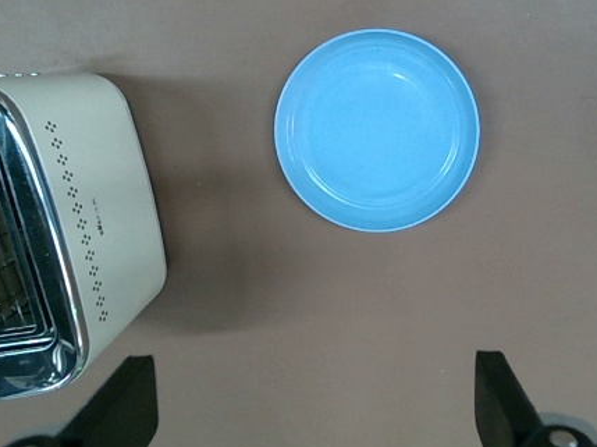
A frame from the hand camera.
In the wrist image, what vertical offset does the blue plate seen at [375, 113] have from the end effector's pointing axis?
Jog 7.6 cm up.
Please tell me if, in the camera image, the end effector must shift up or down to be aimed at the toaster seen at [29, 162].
The gripper should go up.
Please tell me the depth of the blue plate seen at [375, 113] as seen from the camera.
53.6 cm from the camera.
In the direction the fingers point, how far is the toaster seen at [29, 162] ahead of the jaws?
That'd be 22.5 cm.
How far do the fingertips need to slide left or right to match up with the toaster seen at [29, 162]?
22.3 cm left.
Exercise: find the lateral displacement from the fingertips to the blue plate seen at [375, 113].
Best guess: 3.1 cm right.
